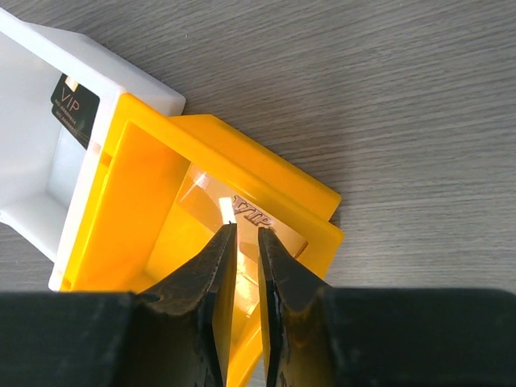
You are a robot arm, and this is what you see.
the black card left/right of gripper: Left
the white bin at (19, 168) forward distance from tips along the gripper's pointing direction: 112mm
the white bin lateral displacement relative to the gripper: Left: 185mm
